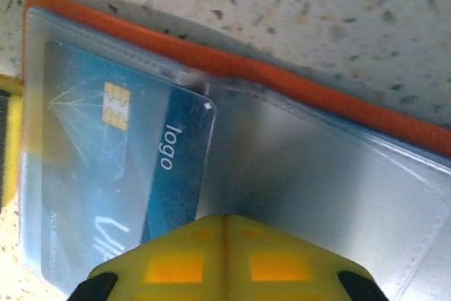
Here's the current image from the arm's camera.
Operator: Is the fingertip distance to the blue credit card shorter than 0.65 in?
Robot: Nope.
